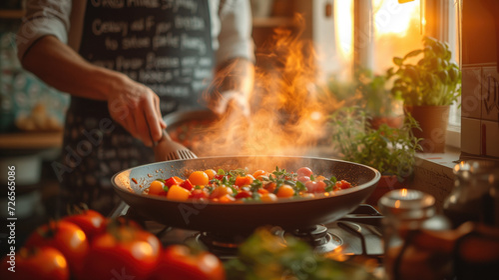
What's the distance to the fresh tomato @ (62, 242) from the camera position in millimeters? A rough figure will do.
about 735mm

